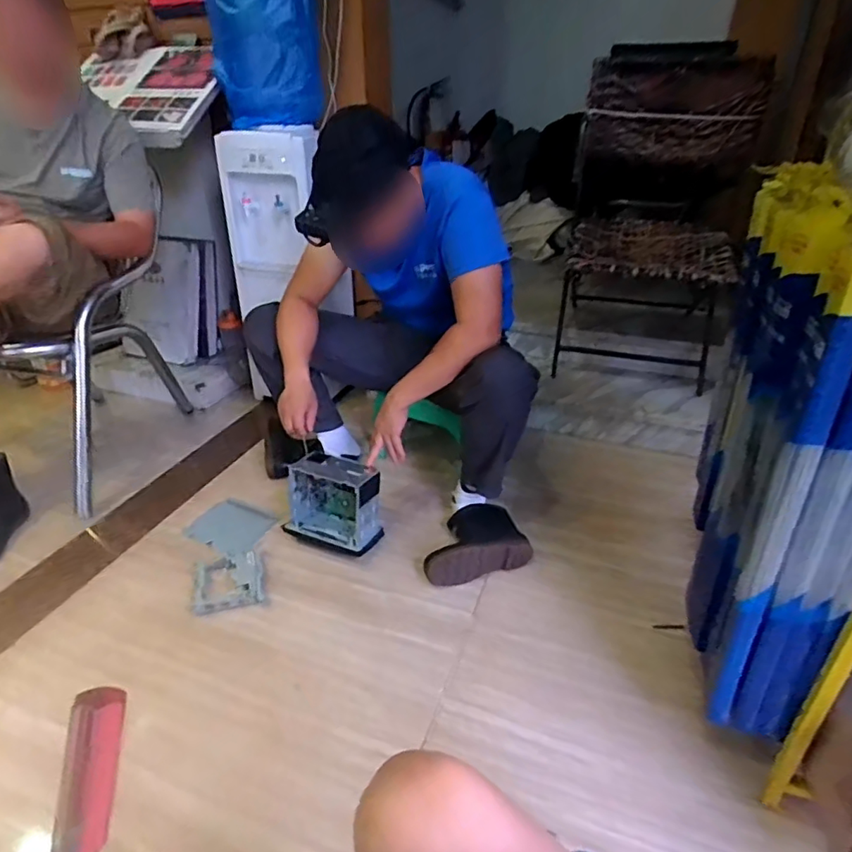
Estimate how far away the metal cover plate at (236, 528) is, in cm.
133.8
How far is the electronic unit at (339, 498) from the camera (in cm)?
126.5
